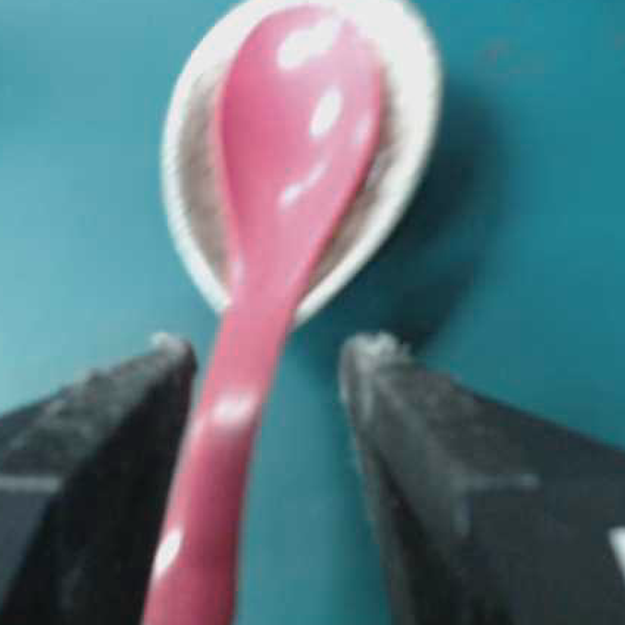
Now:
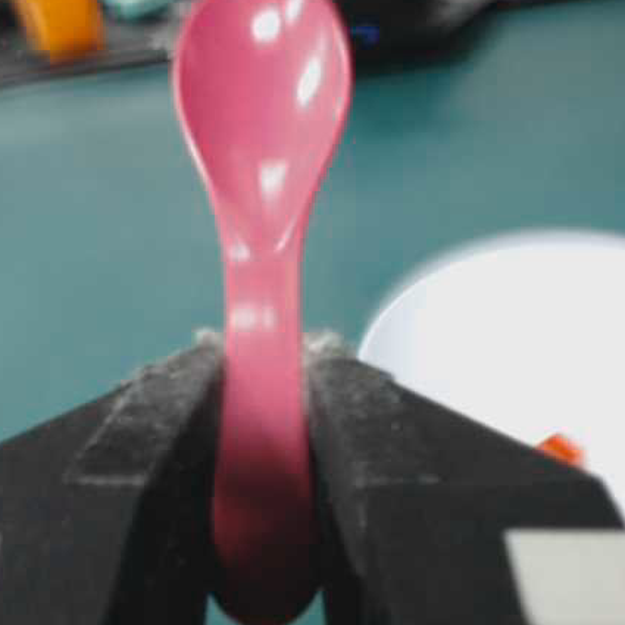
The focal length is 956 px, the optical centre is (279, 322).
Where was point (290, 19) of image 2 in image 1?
moved
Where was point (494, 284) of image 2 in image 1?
out of view
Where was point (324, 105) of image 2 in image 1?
moved
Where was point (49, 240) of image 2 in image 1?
out of view
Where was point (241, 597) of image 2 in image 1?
moved
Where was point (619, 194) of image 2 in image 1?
out of view
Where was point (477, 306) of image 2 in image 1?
out of view
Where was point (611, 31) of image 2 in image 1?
out of view
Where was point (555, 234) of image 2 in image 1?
out of view
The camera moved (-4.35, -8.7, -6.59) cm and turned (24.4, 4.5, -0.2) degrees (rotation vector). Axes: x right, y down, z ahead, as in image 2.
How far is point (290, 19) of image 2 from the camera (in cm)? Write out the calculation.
Same point in image 1: it moved, so can't triangulate
Estimated depth ≈ 18.0 cm
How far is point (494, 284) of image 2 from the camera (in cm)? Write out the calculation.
Same point in image 1: out of view, so can't triangulate
Estimated depth ≈ 40.8 cm
